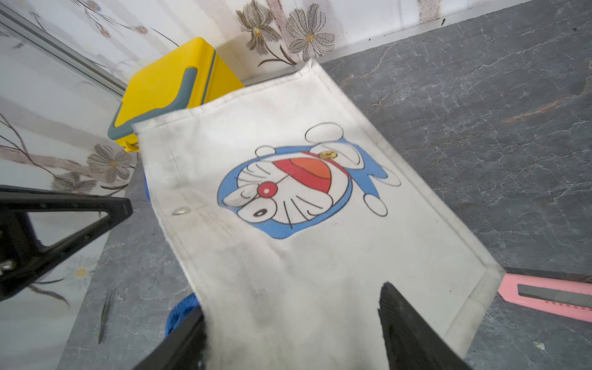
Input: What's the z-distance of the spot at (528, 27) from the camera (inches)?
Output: 11.0 inches
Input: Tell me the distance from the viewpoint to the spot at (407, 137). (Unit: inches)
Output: 11.8 inches
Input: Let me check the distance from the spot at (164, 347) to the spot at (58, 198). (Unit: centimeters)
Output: 15.6 centimeters
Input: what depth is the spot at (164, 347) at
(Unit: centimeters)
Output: 6.6 centimeters
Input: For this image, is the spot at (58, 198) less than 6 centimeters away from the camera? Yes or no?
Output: no
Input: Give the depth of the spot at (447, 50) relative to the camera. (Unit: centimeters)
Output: 31.8 centimeters
